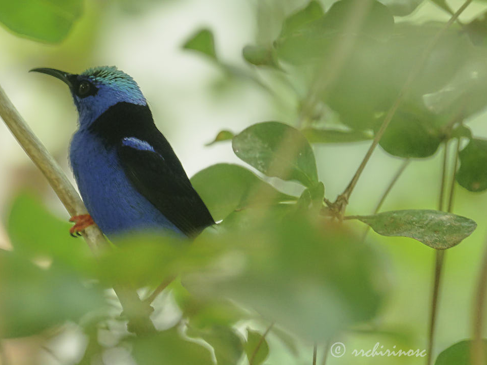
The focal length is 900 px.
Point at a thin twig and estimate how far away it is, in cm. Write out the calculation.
Position in the image: (388, 191)
Edge pixels: (362, 240), (407, 158)
Size in the image = √((407 - 362)² + (240 - 158)²) = 94 px
Physical size ≈ 3.2 cm
Depth = focal length × physical size / size in the image = 900 × 3.2 / 94 = 30.6 cm
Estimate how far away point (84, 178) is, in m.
0.42
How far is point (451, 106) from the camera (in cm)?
29.8
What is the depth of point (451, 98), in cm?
29.8
